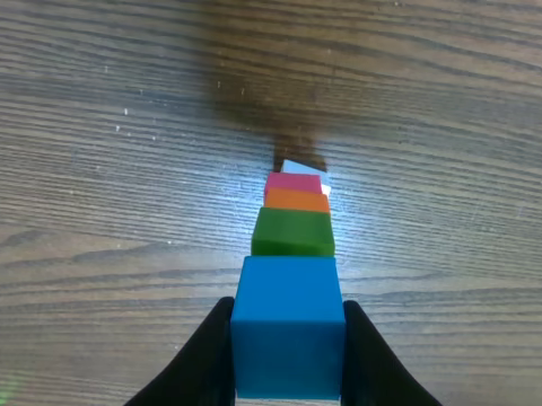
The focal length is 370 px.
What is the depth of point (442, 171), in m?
0.210
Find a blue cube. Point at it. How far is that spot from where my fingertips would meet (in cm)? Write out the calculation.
Where the fingertips would meet: at (287, 320), depth ≈ 9.9 cm
Blue cube: at (289, 319), depth ≈ 8.1 cm
Forward = object depth − fingertip depth = 8.1 − 9.9 = -1.8 cm
Right of the fingertips ≈ 0.0 cm
Down from the fingertips ≈ -0.6 cm
Straight-line distance = √(forward² + right² + down²) = √((-1.8)² + 0.0² + (-0.6)²) = 1.9 cm
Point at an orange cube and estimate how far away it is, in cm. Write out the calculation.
Location: (286, 199)
Opposite edges: (266, 197), (328, 202)
Size in pixels = √((328 − 266)² + (202 − 197)²) = 62 px
Real size ≈ 2.4 cm
Distance from the camera = focal length × real size ÷ size in pixels = 370 × 2.4 ÷ 62 = 14.3 cm
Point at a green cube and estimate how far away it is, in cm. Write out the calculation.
Location: (294, 231)
Opposite edges: (254, 231), (331, 231)
Size in pixels = 331 − 254 = 77 px
Real size ≈ 2.5 cm
Distance from the camera = focal length × real size ÷ size in pixels = 370 × 2.5 ÷ 77 = 12.0 cm
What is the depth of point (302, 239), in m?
0.117
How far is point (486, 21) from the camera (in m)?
0.183
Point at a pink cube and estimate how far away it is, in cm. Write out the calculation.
Location: (302, 182)
Opposite edges: (266, 185), (320, 181)
Size in pixels = √((320 − 266)² + (185 − 181)²) = 54 px
Real size ≈ 2.5 cm
Distance from the camera = focal length × real size ÷ size in pixels = 370 × 2.5 ÷ 54 = 17.1 cm
